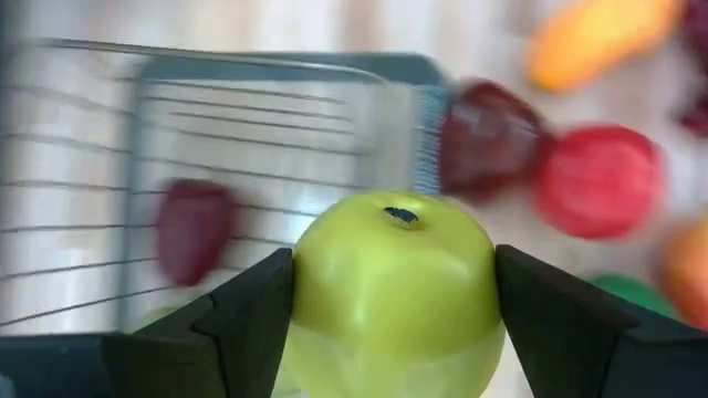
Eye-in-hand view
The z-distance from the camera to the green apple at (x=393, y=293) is 8.8 centimeters.
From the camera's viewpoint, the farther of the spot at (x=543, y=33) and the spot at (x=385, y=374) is the spot at (x=543, y=33).
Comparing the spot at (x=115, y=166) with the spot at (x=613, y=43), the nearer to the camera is the spot at (x=613, y=43).
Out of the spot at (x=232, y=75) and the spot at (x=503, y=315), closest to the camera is the spot at (x=503, y=315).
